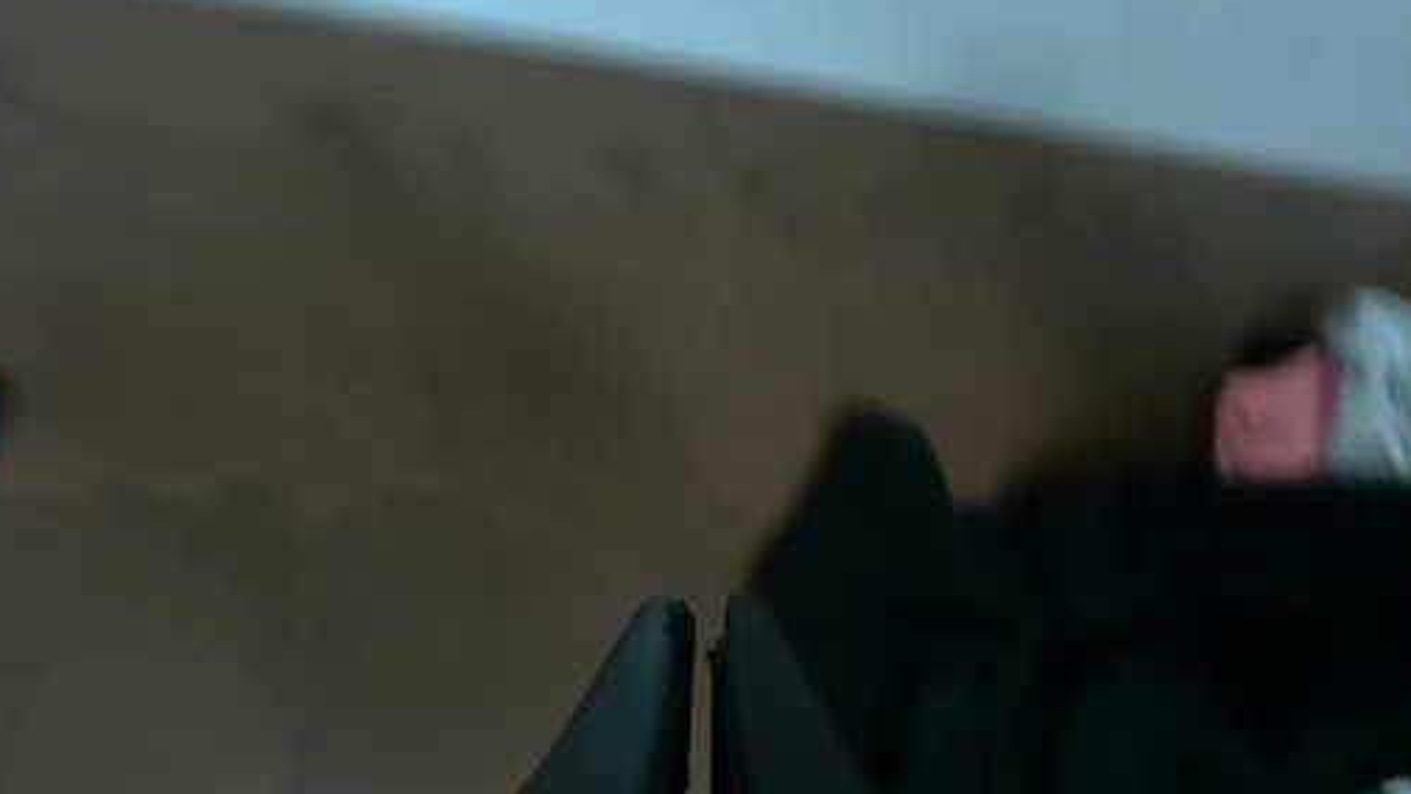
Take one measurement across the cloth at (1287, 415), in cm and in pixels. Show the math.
Real span ≈ 7.9 cm
Opposite edges: (1216, 415), (1331, 415)
Span in pixels = 1331 − 1216 = 115 px
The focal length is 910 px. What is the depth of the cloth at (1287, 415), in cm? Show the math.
Depth = focal length × real span / span in pixels = 910 × 7.9 / 115 = 62.5 cm
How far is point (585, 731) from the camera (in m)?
0.066
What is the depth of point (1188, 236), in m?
0.773
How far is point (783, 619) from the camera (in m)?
0.490
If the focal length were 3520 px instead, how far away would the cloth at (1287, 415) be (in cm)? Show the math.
Depth = focal length × real span / span in pixels = 3520 × 7.9 / 115 = 241.8 cm
